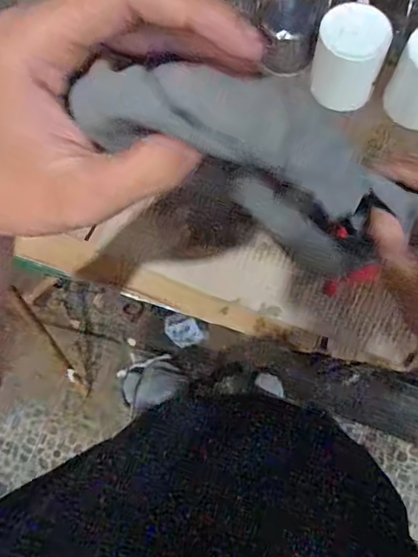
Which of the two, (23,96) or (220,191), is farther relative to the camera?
(220,191)

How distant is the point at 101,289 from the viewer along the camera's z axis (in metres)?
0.507

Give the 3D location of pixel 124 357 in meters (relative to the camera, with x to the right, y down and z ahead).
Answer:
(-0.088, 0.083, 0.511)

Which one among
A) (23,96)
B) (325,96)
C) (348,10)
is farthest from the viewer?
(325,96)

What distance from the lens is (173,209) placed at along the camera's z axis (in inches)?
19.76

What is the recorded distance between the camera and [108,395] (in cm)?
50.4

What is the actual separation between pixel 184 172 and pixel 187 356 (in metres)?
0.358

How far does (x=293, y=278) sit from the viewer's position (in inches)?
18.88

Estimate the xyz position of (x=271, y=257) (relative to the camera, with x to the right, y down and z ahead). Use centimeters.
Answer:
(6.7, -2.3, 49.0)

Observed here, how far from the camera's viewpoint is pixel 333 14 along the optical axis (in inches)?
18.31

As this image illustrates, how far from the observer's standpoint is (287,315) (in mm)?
496

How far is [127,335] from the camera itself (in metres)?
0.514

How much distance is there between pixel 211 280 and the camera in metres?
0.514

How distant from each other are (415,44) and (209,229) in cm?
28.8

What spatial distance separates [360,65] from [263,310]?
0.292m

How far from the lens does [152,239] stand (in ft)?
1.671

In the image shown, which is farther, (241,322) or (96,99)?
(241,322)

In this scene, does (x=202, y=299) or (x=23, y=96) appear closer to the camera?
(x=23, y=96)

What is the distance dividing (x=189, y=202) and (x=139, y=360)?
0.582 ft

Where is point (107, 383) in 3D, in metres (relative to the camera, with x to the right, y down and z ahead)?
(-0.105, 0.108, 0.504)

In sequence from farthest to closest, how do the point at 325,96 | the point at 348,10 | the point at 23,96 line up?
1. the point at 325,96
2. the point at 348,10
3. the point at 23,96

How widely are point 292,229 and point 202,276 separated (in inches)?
4.45

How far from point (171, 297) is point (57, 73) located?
367 millimetres
